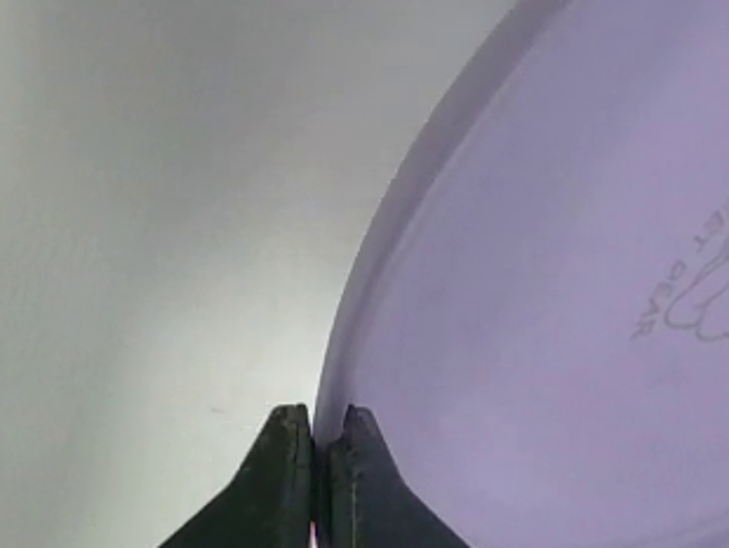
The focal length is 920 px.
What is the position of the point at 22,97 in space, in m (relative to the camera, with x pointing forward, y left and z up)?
(0.248, 0.094, 0.048)

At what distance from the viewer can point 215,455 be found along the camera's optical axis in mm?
294

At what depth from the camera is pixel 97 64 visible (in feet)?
0.82

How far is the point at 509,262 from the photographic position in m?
0.15

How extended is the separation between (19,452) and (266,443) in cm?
18.7

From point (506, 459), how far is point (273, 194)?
124 mm

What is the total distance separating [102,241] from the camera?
0.27 m

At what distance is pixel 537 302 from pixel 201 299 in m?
0.14

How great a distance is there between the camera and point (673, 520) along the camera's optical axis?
20.7 centimetres

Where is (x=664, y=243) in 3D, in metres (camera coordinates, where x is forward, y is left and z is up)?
(0.164, -0.052, 0.005)

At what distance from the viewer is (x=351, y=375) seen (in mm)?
141

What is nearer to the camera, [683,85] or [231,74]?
[683,85]

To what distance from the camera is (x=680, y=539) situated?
0.21m

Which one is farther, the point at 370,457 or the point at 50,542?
the point at 50,542

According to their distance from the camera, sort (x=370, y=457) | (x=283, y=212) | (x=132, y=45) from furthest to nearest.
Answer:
(x=283, y=212) → (x=132, y=45) → (x=370, y=457)

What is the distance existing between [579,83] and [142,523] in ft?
0.72

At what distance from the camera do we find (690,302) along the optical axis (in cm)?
17.4

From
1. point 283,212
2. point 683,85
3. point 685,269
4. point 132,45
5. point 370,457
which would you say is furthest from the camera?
point 283,212

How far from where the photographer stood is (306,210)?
0.902ft

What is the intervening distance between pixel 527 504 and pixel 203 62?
0.487ft

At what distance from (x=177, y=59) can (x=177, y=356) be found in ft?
0.29

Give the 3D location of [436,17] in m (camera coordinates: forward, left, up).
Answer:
(0.265, -0.020, 0.072)

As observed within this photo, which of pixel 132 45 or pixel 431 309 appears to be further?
pixel 132 45
